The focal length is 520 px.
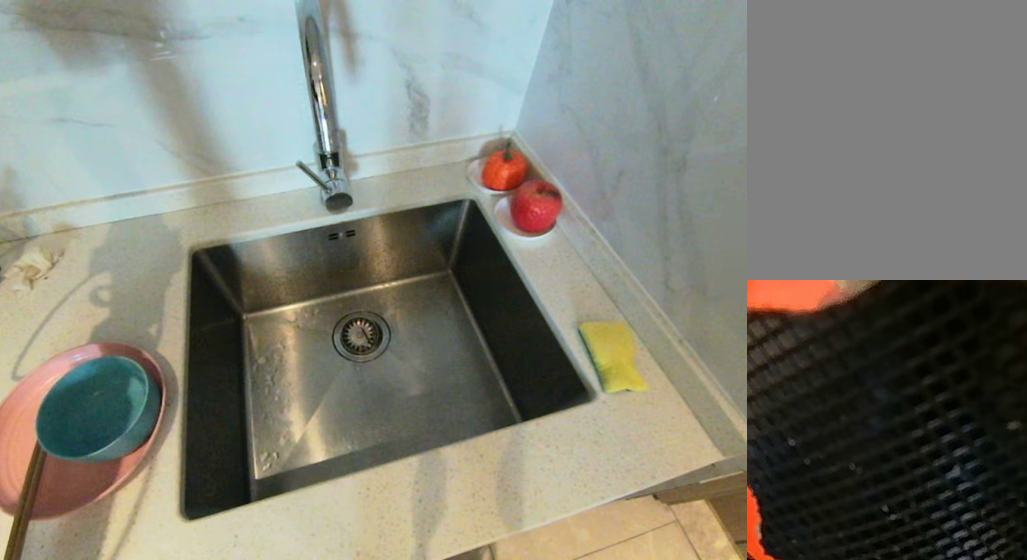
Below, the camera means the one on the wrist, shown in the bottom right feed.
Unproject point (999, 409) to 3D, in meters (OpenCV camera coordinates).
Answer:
(0.010, -0.001, 0.051)

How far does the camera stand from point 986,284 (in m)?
0.045

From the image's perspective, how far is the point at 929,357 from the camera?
4.8 centimetres

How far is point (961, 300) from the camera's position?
46 mm

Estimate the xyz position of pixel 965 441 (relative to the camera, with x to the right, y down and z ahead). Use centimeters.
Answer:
(0.7, 0.2, 5.2)

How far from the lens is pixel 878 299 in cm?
4.6

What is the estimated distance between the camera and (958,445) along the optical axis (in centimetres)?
5.2

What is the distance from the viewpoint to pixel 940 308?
0.046 m

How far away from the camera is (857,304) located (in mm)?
46

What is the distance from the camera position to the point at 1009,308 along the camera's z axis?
0.151 feet

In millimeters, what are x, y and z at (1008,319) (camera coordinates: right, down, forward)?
(10, -8, 47)

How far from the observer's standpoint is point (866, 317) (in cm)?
4.7
